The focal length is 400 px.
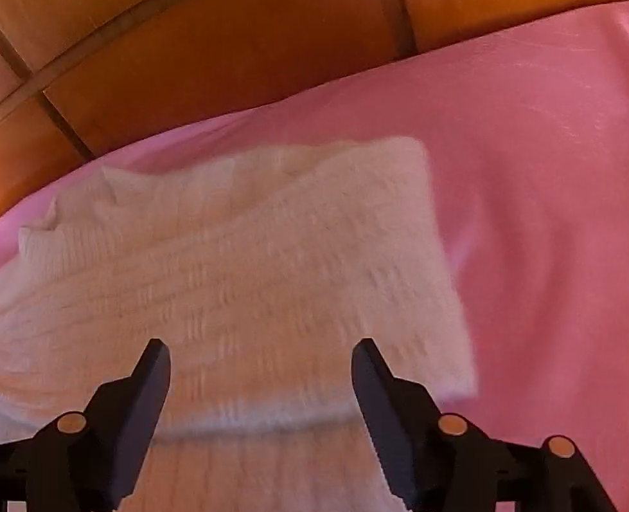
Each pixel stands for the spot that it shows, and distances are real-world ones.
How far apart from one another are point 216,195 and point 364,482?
0.668 ft

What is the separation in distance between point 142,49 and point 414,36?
10.40 inches

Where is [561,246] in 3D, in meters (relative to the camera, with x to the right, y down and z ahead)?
(0.124, -0.004, 0.171)

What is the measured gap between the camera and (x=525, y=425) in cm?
13.1

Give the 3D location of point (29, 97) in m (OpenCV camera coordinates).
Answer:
(-0.300, -0.173, 0.322)

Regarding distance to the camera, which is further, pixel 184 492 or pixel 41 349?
pixel 41 349

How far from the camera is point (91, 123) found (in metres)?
0.367

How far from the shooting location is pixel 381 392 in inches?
3.76

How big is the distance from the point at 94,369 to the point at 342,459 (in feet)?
0.551

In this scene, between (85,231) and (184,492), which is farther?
(85,231)

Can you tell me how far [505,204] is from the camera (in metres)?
0.197

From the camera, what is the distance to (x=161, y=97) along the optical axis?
1.188ft

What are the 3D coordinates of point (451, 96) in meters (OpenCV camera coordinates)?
(0.106, -0.116, 0.268)

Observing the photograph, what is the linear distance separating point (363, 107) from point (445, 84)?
0.069m

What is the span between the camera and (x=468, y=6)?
31.6 centimetres

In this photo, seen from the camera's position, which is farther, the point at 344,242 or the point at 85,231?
the point at 85,231

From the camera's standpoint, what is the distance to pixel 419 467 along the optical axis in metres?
0.071

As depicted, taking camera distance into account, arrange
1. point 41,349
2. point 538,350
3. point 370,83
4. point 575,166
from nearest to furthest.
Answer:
point 538,350 < point 575,166 < point 41,349 < point 370,83

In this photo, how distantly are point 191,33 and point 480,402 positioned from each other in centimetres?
36.1

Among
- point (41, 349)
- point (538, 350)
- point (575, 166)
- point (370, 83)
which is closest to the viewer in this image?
point (538, 350)

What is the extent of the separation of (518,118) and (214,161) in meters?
0.218

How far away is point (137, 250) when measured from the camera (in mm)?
268

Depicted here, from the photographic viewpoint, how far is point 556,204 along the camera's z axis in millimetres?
185
